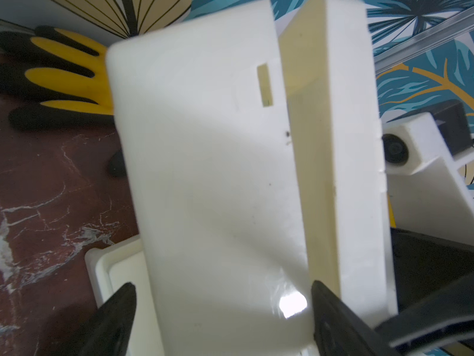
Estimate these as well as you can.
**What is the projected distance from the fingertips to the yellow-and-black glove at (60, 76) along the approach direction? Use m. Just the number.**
0.140

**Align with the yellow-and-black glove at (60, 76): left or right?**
left

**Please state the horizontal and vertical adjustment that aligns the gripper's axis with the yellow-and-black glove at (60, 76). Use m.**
left by 0.147 / up by 0.083

